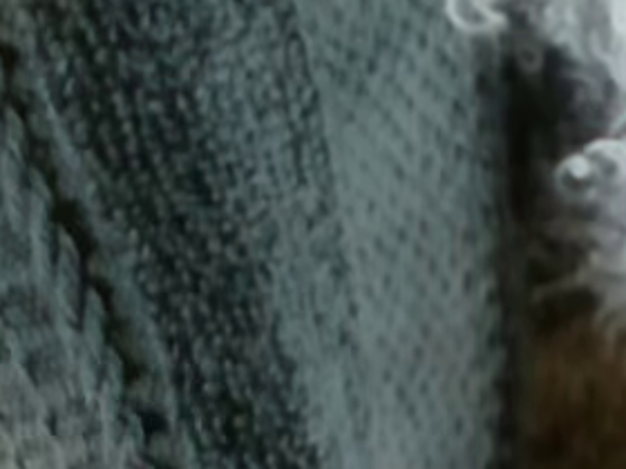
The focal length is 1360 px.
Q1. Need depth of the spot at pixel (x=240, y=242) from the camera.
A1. About 13.5 cm.

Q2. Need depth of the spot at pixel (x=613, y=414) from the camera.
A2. About 10.8 cm.

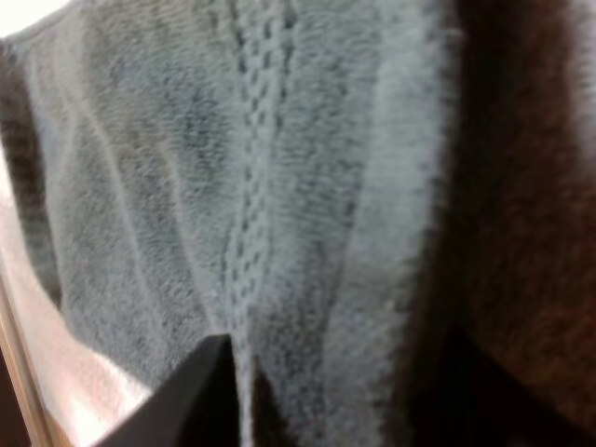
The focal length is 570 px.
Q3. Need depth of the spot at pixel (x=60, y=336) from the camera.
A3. About 42.3 cm.

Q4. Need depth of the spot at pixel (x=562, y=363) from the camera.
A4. About 10.7 cm.

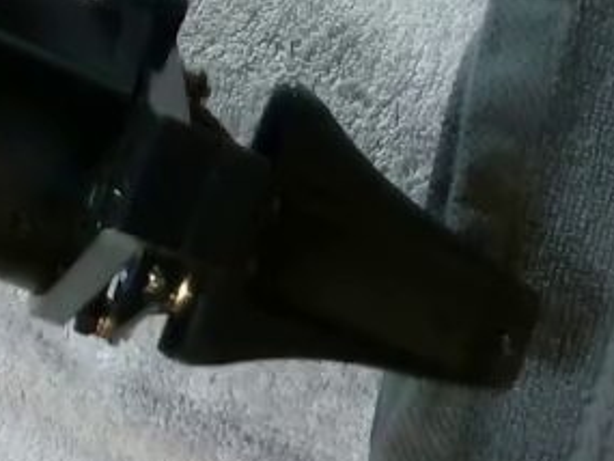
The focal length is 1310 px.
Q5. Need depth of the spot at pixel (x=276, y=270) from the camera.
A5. About 25.0 cm.

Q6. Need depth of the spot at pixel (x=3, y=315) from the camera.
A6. About 39.4 cm.

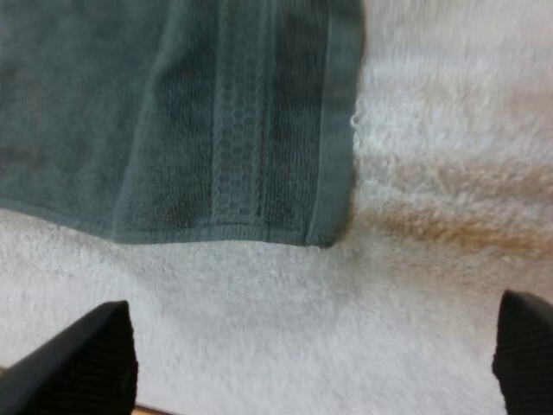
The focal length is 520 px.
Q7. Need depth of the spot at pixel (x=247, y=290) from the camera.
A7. About 32.0 cm.

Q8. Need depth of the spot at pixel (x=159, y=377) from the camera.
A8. About 33.8 cm.

